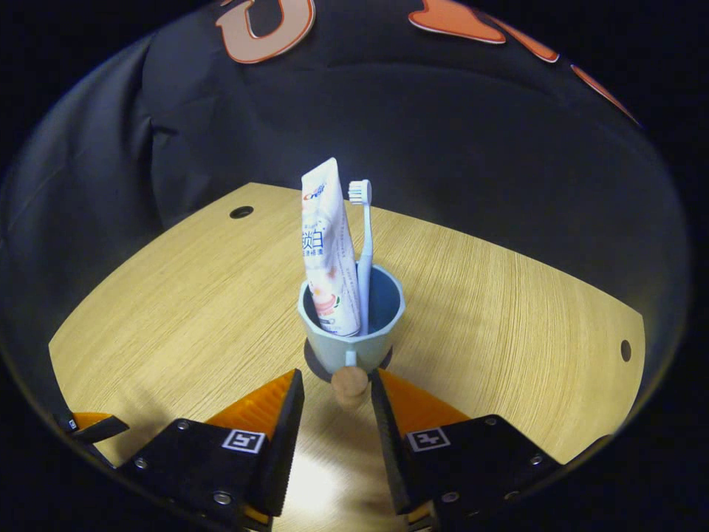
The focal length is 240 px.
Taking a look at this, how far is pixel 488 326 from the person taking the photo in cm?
24.5

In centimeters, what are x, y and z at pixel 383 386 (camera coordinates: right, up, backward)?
(1.6, -6.7, -10.7)

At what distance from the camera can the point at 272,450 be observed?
0.177 ft

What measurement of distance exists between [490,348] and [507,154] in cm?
31.7

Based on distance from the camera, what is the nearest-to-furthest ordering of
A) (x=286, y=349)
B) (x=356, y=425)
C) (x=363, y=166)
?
(x=356, y=425), (x=286, y=349), (x=363, y=166)

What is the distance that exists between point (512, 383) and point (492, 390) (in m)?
0.028

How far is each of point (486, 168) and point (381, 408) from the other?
395 millimetres

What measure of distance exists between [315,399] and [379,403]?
0.392 feet

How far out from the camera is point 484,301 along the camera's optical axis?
0.274 m

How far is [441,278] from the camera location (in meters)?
0.308

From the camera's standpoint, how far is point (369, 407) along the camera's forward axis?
180mm

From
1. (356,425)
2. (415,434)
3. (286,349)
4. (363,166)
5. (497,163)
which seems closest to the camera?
(415,434)

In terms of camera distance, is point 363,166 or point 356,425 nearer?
point 356,425

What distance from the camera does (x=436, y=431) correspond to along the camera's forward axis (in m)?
0.060

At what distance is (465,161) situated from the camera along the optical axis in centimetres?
33.3

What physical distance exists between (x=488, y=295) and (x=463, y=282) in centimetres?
4.0

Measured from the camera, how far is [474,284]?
297mm

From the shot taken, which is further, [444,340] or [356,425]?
[444,340]

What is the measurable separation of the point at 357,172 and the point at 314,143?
4.55 inches

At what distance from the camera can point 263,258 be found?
343 millimetres

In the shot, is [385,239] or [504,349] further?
[385,239]

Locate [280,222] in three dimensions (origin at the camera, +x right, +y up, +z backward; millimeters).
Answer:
(-131, 93, -419)

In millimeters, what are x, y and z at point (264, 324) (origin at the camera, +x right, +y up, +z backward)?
(-100, -73, -252)
